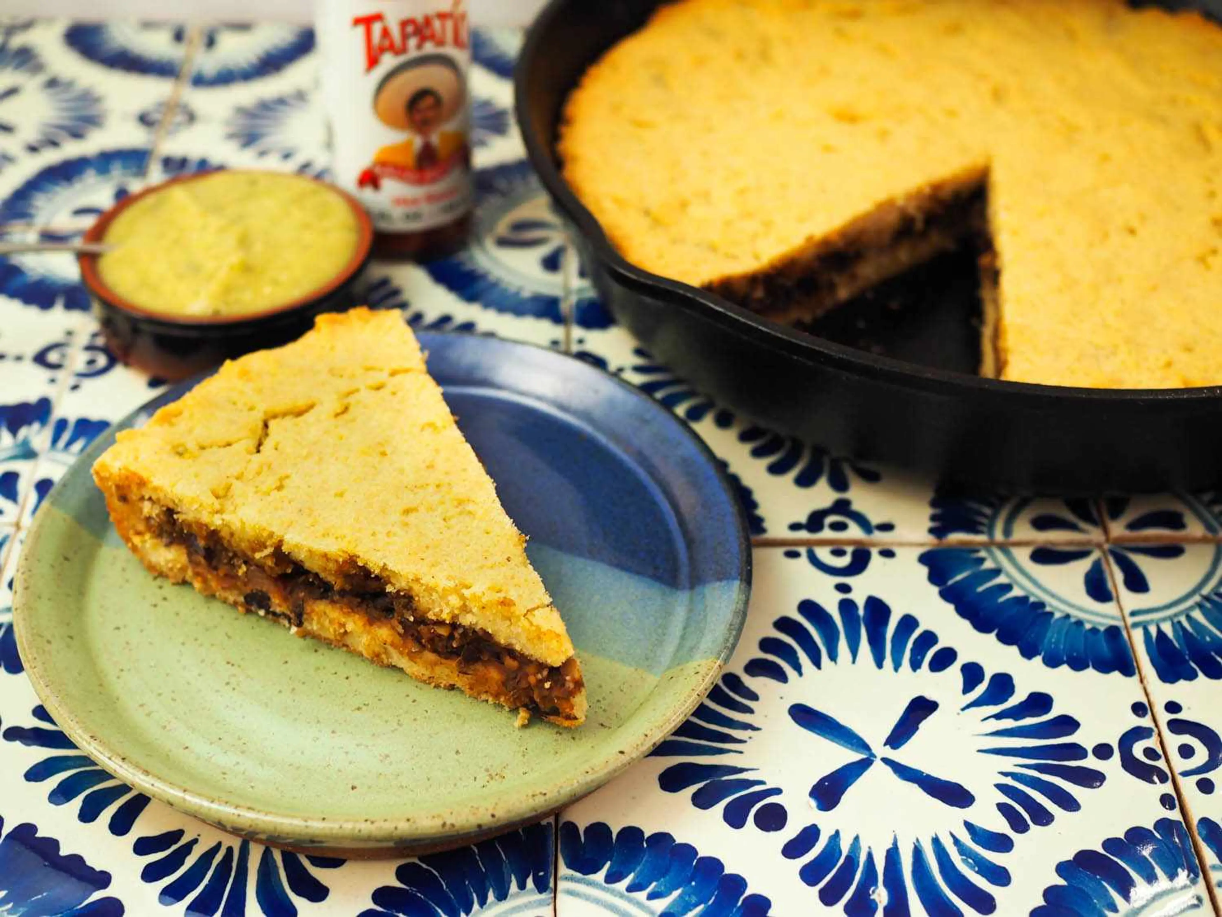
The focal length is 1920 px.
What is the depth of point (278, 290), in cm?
59.8
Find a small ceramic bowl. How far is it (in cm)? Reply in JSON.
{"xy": [209, 333], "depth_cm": 57.9}
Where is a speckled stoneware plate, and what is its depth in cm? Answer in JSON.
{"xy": [368, 719], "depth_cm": 48.8}
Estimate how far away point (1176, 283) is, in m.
0.587
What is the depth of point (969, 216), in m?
0.670
